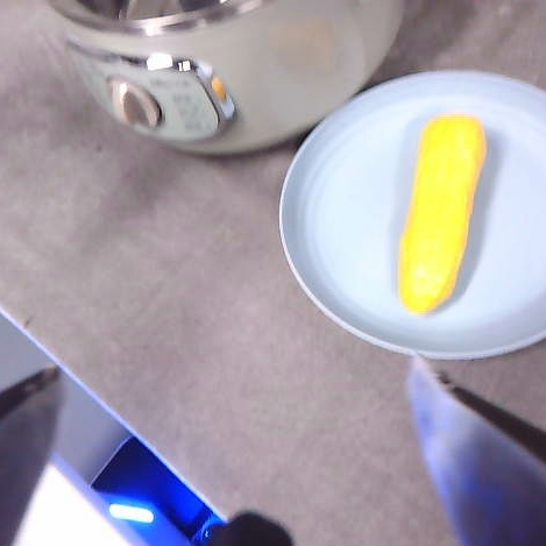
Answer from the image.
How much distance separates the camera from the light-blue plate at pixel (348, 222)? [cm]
~36.0 centimetres

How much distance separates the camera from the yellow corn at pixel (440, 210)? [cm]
~31.4 centimetres

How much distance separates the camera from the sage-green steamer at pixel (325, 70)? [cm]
~33.6 centimetres

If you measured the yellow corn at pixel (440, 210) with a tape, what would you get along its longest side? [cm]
~12.7 centimetres

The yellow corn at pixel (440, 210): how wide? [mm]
~35 millimetres

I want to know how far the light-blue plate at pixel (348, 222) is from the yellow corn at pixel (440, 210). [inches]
~2.5 inches

